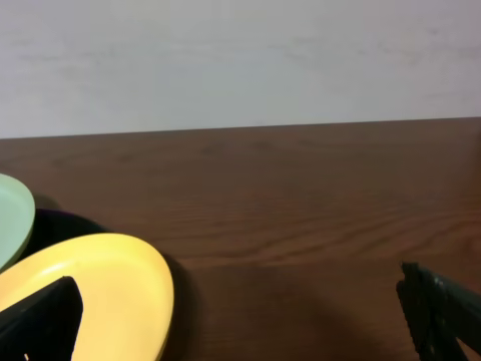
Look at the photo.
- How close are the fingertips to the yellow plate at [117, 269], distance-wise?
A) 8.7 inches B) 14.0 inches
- A
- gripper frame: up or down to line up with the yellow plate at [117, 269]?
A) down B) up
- A
